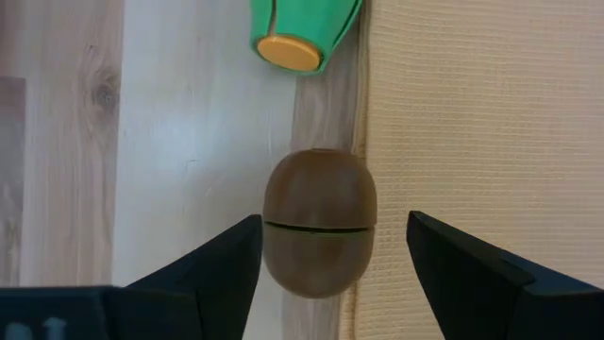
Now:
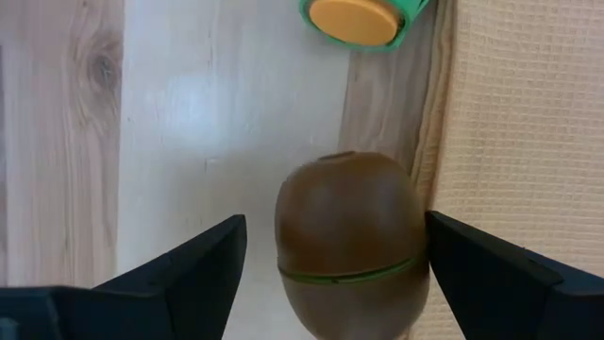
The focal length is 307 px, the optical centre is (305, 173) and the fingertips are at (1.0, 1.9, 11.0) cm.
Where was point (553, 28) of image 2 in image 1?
[444, 55]
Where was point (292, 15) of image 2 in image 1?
[250, 52]
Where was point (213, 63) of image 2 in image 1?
[191, 91]
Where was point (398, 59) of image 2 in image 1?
[333, 79]
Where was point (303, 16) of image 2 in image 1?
[254, 52]
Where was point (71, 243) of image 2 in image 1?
[75, 237]
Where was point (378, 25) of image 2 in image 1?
[307, 57]
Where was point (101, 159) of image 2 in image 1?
[102, 165]
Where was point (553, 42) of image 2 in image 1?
[445, 65]
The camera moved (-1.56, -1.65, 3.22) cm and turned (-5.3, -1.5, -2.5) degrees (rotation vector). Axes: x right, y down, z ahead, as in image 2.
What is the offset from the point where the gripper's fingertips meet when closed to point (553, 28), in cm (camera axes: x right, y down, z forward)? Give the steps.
Same point in image 1: (444, 55)
Lens distortion: small
With the camera's turn undone = (444, 55) rotated by (5.3, 1.5, 2.5) degrees = (466, 26)
Shift in x = 466 - 553 = -87 px
Pixels from centre = 466 - 305 = 161 px
Depth = (focal length · move right - pixels from centre · move ahead) / shift = (307 · (-1.56) - 161 · 3.22) / (-87) = (-478.92 - 518.42) / (-87) = -997.34 / (-87) = 11.5 cm
Right of the camera = (x - centre x) · depth / focal length = (553 - 305) · 11.5 / 307 = 9.3 cm
Down from the camera = (y - centre y) · depth / focal length = (28 - 173) · 11.5 / 307 = -5.4 cm
From the fingertips = (right, down, depth) - fingertips = (9.3, -5.4, 11.5) - (1.0, 1.9, 11.0) = (8.3, -7.3, 0.5) cm
Is that point where the fingertips would close? no
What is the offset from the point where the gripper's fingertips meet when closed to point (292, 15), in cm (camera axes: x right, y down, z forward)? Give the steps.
Same point in image 1: (250, 52)
Lens distortion: small
With the camera's turn undone = (250, 52) rotated by (5.3, 1.5, 2.5) degrees = (262, 16)
Shift in x = 262 - 292 = -30 px
Pixels from centre = 262 - 305 = -43 px
Depth = (focal length · move right - pixels from centre · move ahead) / shift = (307 · (-1.56) - (-43) · 3.22) / (-30) = (-478.92 - (-138.46)) / (-30) = -340.46 / (-30) = 11.3 cm
Right of the camera = (x - centre x) · depth / focal length = (292 - 305) · 11.3 / 307 = -0.5 cm
Down from the camera = (y - centre y) · depth / focal length = (15 - 173) · 11.3 / 307 = -5.8 cm
From the fingertips = (right, down, depth) - fingertips = (-0.5, -5.8, 11.3) - (1.0, 1.9, 11.0) = (-1.5, -7.7, 0.3) cm
Is that point where the fingertips would close? no
